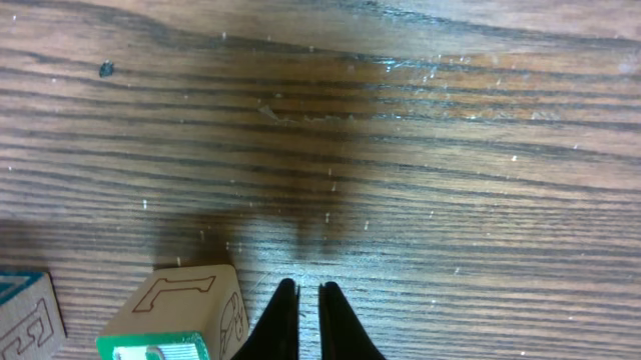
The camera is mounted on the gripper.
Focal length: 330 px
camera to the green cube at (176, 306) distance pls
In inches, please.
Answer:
3.6
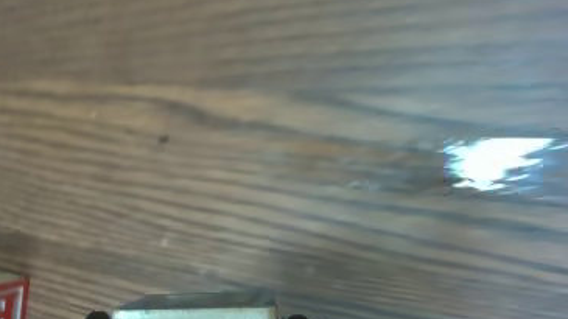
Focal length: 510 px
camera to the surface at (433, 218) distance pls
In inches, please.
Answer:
6.9
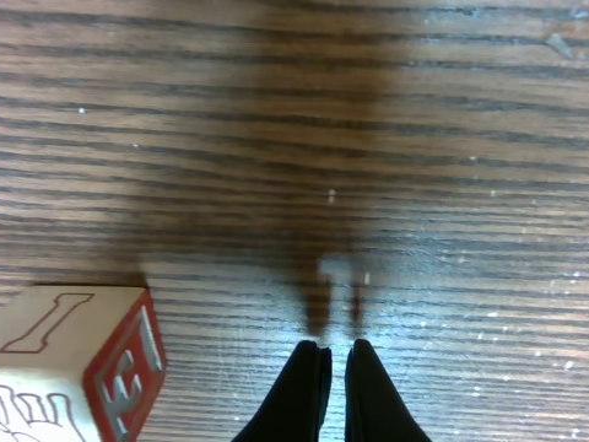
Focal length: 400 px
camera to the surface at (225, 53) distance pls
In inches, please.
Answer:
3.0
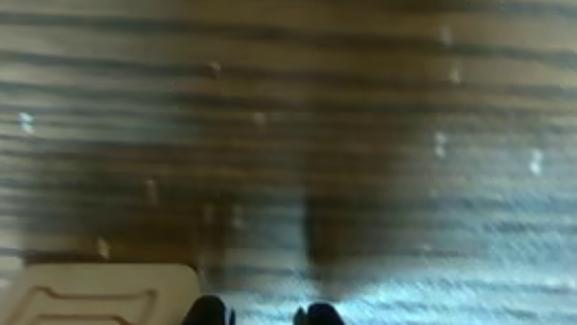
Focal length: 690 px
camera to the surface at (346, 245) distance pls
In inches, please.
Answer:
4.1
